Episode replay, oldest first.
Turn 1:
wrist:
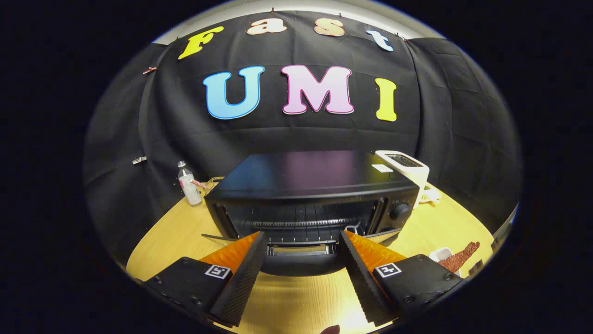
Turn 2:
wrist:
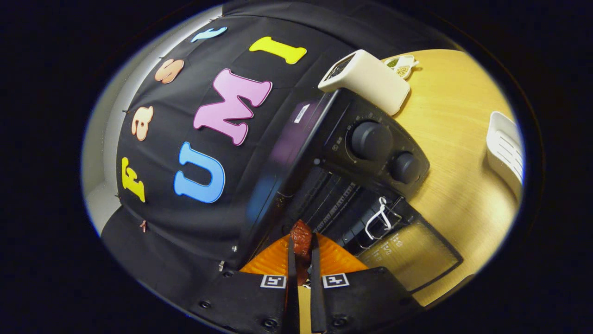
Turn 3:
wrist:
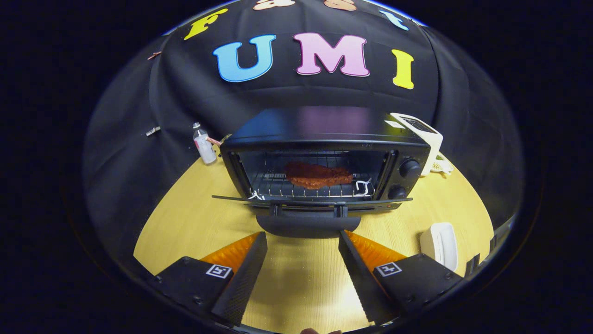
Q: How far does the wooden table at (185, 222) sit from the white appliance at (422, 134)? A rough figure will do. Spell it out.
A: six hundred sixty-four millimetres
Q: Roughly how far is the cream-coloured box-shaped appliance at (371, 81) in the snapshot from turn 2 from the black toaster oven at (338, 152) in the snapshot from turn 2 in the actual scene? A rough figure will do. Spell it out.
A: two hundred twenty-seven millimetres
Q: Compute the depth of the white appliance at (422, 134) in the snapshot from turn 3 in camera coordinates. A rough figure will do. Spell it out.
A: two hundred ninety-nine millimetres
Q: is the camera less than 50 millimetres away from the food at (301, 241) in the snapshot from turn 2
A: nope
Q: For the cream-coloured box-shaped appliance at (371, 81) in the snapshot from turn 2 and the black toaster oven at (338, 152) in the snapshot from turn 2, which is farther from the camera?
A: the cream-coloured box-shaped appliance
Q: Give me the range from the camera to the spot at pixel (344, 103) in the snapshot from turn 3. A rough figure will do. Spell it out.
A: six hundred seventy-three millimetres
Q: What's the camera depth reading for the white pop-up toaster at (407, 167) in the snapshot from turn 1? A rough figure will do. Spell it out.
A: three hundred forty-one millimetres
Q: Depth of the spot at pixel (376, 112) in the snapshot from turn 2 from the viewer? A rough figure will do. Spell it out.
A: one hundred ten millimetres
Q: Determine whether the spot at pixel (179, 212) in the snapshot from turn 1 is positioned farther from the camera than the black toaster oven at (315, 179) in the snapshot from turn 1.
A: yep
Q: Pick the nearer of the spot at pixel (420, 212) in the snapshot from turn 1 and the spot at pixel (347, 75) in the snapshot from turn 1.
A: the spot at pixel (420, 212) in the snapshot from turn 1
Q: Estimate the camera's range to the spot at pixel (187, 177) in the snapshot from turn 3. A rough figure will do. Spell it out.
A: four hundred forty-nine millimetres
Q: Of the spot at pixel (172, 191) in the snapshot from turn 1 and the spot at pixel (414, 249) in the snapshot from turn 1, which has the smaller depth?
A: the spot at pixel (414, 249) in the snapshot from turn 1
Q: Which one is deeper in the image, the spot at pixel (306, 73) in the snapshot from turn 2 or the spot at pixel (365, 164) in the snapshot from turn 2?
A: the spot at pixel (306, 73) in the snapshot from turn 2
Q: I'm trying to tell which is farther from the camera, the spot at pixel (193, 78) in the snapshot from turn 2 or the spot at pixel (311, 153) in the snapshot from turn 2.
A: the spot at pixel (193, 78) in the snapshot from turn 2
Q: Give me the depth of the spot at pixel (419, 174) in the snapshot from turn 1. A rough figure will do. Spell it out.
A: three hundred twenty-nine millimetres
